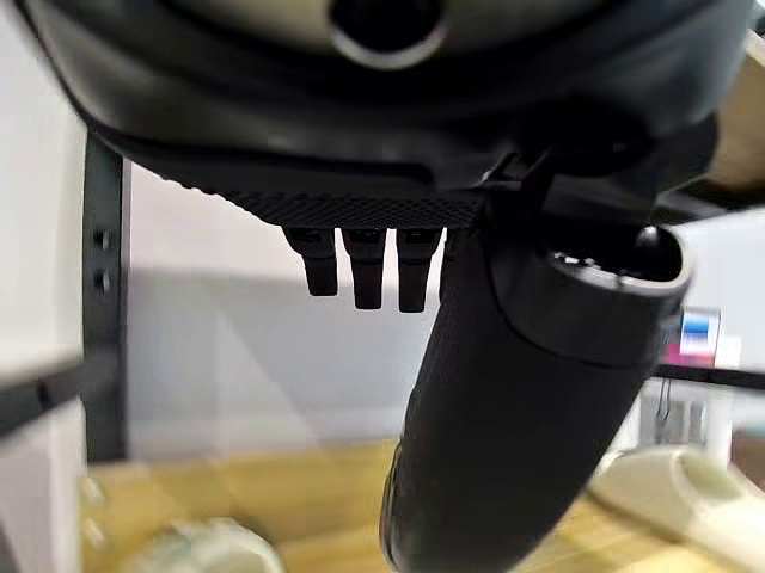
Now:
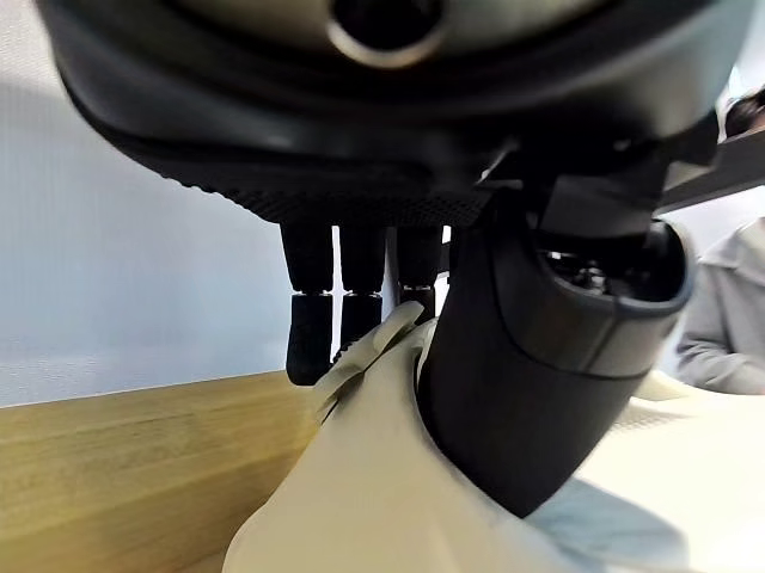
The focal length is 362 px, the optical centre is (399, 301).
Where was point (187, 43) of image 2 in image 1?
on the gripper
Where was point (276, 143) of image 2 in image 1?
on the gripper
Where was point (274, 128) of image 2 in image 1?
on the gripper
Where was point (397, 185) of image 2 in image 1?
on the gripper
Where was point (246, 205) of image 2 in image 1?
on the gripper
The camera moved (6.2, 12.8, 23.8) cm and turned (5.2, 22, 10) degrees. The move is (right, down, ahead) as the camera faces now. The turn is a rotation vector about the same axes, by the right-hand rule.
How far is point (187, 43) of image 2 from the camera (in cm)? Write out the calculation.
In image 1: it moves with the camera, so can't triangulate
Depth by eye ≈ 4.1 cm
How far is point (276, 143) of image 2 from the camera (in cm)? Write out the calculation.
In image 1: it moves with the camera, so can't triangulate
Depth by eye ≈ 5.3 cm
